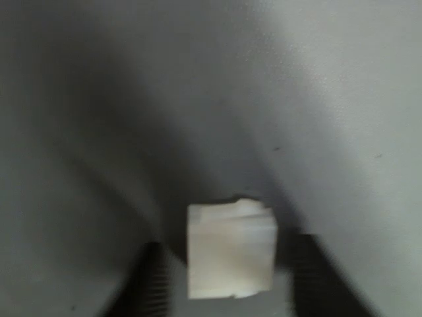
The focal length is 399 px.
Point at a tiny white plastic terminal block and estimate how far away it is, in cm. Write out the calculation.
Pixel: (231, 249)
Endpoints: (186, 248), (276, 248)
Size in the image = 276 - 186 = 90 px
Physical size ≈ 2.5 cm
Depth = focal length × physical size / size in the image = 399 × 2.5 / 90 = 11.1 cm
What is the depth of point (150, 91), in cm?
10.1
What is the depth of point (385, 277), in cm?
12.9
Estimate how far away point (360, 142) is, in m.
0.108
